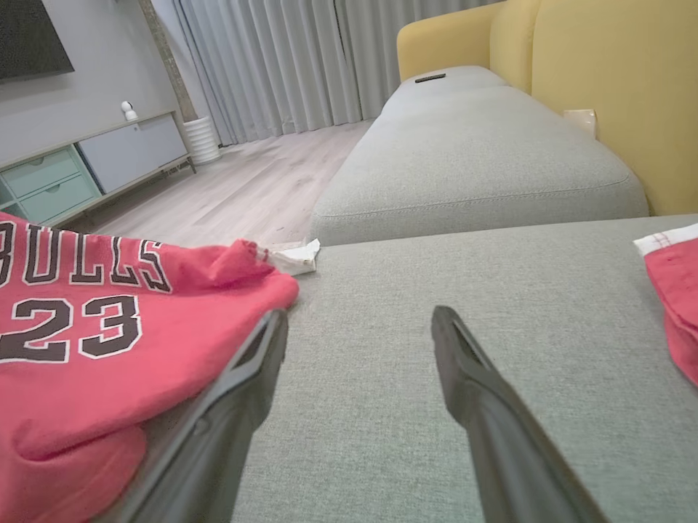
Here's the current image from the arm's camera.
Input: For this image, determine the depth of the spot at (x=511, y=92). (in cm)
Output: 119.2
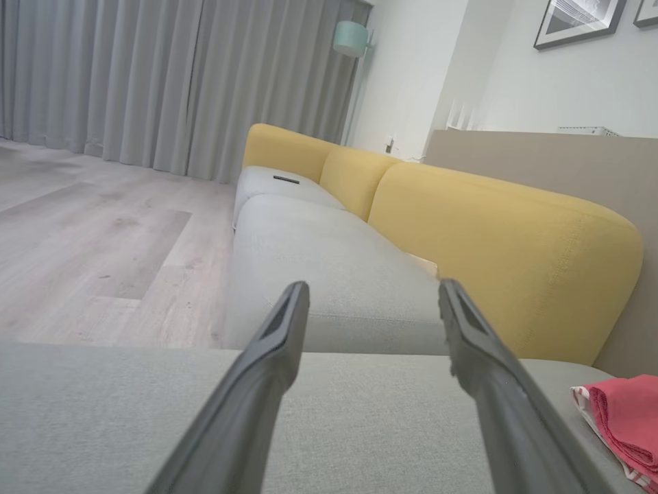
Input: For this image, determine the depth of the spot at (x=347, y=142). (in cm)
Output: 345.1
